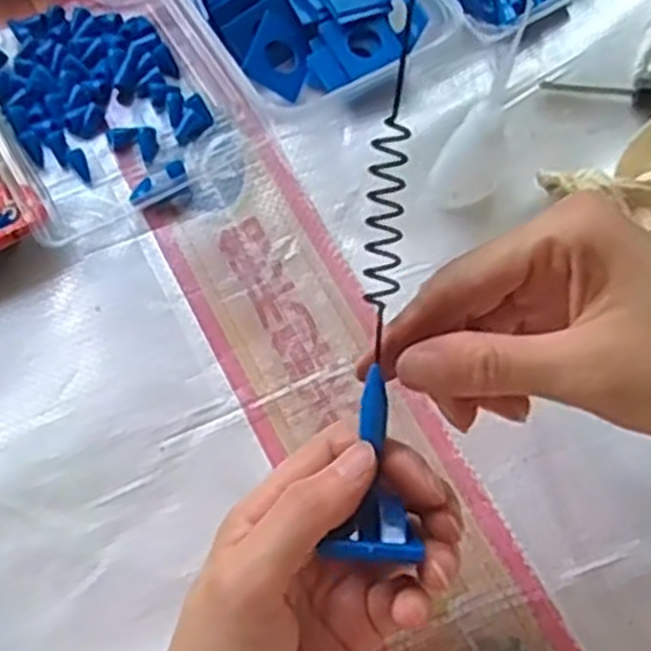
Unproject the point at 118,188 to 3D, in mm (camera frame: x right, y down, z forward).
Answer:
(-103, -68, 435)

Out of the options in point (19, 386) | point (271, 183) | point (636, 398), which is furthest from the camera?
point (271, 183)

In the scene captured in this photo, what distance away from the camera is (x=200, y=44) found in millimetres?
448

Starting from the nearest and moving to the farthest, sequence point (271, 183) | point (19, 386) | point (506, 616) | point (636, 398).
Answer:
point (636, 398) → point (506, 616) → point (19, 386) → point (271, 183)

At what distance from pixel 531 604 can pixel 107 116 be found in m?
0.311

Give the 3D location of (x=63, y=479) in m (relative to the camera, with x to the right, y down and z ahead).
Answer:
(-0.112, 0.066, 0.372)

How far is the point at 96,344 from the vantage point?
0.398m

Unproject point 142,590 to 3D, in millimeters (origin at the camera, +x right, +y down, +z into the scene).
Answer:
(-76, 109, 359)

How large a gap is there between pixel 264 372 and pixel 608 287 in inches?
6.63

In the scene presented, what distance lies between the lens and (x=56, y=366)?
39.3 cm

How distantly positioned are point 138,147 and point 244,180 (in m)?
0.059

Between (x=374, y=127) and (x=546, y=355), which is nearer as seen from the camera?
(x=546, y=355)

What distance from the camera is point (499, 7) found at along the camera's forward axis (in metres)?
0.470

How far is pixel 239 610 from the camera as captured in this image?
26.3 cm

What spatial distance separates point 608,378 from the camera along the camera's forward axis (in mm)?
270

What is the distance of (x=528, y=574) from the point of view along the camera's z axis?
36.1cm

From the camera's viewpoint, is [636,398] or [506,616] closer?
[636,398]

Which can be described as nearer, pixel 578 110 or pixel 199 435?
pixel 199 435

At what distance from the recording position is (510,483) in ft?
1.236

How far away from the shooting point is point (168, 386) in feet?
1.289

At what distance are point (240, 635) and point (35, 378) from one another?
17.9 cm

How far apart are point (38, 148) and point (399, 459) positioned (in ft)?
0.856

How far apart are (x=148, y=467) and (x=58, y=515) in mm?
43
